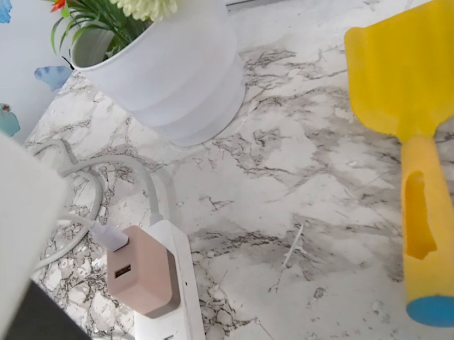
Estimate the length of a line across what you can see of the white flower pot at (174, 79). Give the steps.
Actual size ≈ 10.8 cm
Opposite edges: (115, 102), (236, 42)
Apparent size = √((236 - 115)² + (102 - 42)²) = 135 px
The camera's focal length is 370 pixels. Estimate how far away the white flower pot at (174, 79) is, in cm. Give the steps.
Depth = focal length · actual size / apparent size = 370 · 10.8 / 135 = 29.6 cm
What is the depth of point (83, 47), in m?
0.319
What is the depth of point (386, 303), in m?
0.194
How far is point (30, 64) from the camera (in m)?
0.656
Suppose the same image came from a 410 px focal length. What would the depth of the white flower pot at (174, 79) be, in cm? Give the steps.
Depth = focal length · actual size / apparent size = 410 · 10.8 / 135 = 32.8 cm
